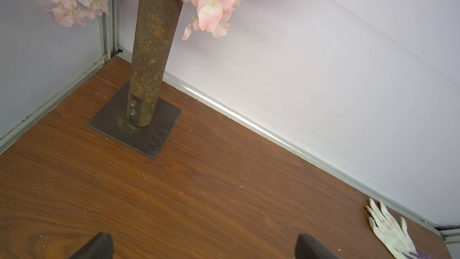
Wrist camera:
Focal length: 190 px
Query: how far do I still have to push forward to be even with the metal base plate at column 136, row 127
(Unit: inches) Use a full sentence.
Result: The fingertips would come level with the metal base plate at column 136, row 127 after a forward move of 11.3 inches.
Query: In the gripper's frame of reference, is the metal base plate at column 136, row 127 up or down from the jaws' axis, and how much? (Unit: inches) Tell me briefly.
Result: Move the gripper 3.2 inches down.
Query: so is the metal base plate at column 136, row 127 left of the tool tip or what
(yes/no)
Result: yes
